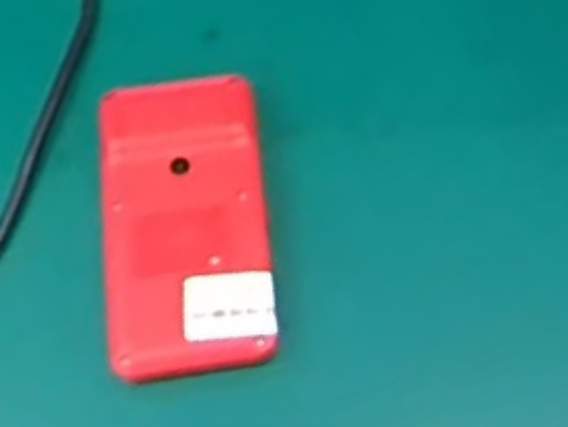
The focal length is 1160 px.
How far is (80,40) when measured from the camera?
1.724 ft

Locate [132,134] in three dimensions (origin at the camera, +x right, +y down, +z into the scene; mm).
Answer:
(-60, -32, 481)

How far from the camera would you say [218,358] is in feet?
1.472

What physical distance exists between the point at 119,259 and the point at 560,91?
202 millimetres

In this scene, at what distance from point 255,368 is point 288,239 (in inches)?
2.06

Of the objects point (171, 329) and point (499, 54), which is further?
point (499, 54)

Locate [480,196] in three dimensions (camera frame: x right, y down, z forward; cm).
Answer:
(8.2, -0.7, 48.3)

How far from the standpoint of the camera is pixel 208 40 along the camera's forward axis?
51.7 cm

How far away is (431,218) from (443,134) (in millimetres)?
41

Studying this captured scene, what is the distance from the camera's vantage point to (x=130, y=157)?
0.478m

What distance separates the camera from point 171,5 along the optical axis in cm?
52.5

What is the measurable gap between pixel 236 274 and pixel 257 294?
1.2 cm

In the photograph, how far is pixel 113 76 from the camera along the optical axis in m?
0.516

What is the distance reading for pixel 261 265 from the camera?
462mm

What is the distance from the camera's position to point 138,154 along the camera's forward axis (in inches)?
18.79

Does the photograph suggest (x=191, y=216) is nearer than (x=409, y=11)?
Yes

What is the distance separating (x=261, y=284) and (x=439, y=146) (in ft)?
0.324

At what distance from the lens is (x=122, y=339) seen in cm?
45.4

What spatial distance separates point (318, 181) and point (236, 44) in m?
0.078

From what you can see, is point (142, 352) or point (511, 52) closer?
point (142, 352)

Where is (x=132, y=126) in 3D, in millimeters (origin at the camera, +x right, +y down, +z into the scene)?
(-61, -35, 483)
